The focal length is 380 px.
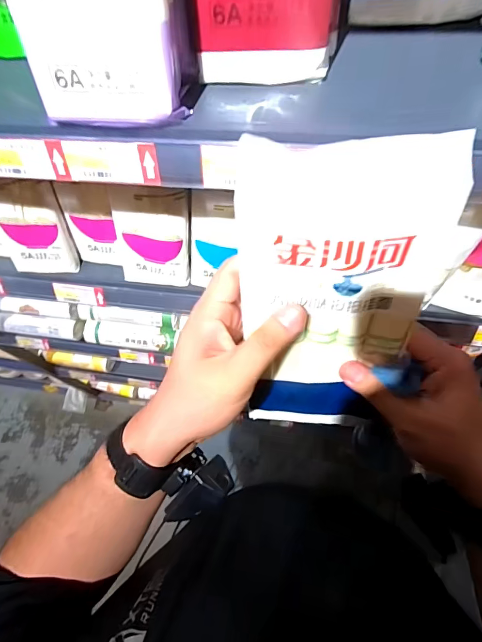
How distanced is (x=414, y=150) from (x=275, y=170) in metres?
0.073

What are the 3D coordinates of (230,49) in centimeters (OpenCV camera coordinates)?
(-1.0, -24.3, 34.7)

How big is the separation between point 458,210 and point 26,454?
201.9 cm

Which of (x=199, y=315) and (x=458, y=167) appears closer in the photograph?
(x=458, y=167)

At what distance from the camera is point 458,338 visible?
0.588 m

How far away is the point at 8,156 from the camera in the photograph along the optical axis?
0.388m

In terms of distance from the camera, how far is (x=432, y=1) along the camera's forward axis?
37.7 cm

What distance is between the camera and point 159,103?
32.6 cm

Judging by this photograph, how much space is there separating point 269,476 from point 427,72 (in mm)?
1521

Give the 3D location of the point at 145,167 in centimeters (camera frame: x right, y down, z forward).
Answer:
(-9.2, -14.7, 36.9)

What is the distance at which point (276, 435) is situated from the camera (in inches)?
63.64

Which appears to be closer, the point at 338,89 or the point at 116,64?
the point at 116,64

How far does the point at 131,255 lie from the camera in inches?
23.67

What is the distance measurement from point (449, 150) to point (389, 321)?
122 millimetres

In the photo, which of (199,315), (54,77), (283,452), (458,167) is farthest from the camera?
(283,452)

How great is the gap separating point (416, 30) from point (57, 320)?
0.877 m

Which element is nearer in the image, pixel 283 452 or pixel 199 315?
pixel 199 315

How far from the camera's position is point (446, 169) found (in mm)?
207

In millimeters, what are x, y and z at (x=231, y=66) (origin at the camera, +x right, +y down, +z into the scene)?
(-9, -235, 358)

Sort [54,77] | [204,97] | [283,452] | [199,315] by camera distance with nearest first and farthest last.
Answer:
1. [199,315]
2. [54,77]
3. [204,97]
4. [283,452]

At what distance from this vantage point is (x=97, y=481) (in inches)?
12.02

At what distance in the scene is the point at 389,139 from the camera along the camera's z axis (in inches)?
8.11

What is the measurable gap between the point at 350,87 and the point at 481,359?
2.573 ft
